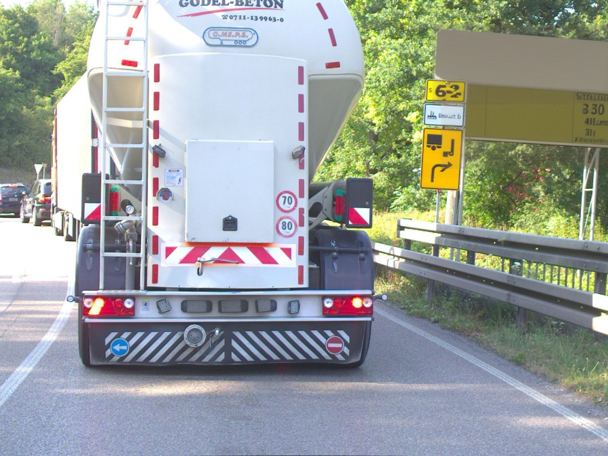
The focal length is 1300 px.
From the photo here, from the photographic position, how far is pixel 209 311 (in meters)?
10.7

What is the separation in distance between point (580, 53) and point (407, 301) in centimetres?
608

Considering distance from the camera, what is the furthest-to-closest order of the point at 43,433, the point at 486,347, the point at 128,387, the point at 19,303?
the point at 19,303
the point at 486,347
the point at 128,387
the point at 43,433

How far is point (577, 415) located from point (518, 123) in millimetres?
12661

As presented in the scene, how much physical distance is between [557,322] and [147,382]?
489 cm

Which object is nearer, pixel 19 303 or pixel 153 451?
pixel 153 451

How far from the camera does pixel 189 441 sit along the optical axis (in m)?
8.06

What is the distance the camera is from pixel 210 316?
10.7 m

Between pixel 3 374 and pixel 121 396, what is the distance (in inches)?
51.2

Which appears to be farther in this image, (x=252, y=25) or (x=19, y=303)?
(x=19, y=303)

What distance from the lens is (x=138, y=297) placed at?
421 inches

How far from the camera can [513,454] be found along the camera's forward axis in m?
7.85

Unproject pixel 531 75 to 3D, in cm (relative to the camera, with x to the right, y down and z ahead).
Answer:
(374, -248, 2145)

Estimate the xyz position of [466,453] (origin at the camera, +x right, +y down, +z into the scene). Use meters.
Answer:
(0.98, 1.35, 7.86)

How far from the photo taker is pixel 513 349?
41.2 ft

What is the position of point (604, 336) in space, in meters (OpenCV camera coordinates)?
(2.95, 1.05, 12.80)

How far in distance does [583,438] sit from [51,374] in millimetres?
4609

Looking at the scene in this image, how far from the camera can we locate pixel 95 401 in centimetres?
957

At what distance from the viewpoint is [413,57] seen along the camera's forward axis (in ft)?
102

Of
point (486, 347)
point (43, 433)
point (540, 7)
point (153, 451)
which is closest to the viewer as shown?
point (153, 451)

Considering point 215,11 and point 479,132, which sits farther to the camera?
point 479,132

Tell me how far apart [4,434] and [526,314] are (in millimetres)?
7457

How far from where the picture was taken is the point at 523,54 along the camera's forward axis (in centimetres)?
2144
